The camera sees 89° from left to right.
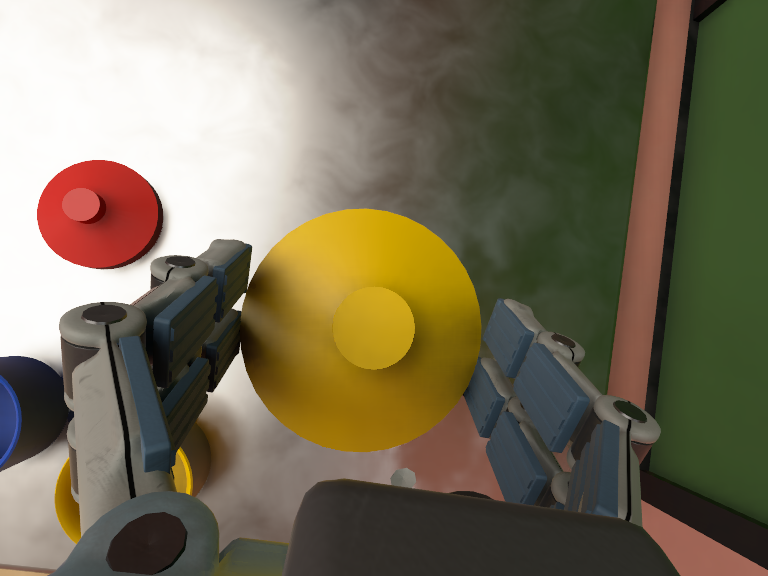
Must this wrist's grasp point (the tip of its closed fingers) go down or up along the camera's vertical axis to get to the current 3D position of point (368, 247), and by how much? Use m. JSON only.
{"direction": "up", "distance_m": 0.035}

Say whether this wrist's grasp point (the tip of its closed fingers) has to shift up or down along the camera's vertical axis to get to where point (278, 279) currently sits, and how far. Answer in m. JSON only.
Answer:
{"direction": "up", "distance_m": 0.023}

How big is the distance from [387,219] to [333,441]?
91mm

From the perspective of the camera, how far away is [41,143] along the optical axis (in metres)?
0.356

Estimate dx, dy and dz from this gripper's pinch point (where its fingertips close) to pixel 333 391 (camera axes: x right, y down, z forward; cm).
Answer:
(-1.2, 1.9, -0.4)

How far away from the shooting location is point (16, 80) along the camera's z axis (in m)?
0.357

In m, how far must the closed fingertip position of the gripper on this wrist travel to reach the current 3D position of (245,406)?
0.263

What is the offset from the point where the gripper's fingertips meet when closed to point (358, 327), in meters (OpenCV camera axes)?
(-0.002, -0.006, -0.017)

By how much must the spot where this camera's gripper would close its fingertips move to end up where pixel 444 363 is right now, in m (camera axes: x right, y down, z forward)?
(0.031, 0.011, 0.006)

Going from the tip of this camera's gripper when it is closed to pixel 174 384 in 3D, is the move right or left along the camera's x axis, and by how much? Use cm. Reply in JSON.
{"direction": "left", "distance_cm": 5.2}

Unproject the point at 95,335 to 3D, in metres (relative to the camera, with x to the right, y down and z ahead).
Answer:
(-0.056, 0.009, 0.076)

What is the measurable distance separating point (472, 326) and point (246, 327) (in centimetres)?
9.1

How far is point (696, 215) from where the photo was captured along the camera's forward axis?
462 mm

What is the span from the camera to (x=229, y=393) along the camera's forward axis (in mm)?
362

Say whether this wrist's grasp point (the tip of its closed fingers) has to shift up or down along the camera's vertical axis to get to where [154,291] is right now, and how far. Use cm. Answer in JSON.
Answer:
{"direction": "up", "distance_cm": 1.8}

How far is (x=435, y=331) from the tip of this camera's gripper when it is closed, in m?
0.027

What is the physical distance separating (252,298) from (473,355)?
0.092m

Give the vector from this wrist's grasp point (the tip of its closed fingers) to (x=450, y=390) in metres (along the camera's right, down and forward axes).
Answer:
(0.034, 0.022, 0.010)

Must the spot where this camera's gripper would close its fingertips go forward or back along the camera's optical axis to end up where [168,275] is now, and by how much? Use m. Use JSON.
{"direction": "back", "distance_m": 0.042}

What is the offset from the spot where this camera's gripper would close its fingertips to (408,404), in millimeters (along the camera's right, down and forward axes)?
(16, 26, 3)
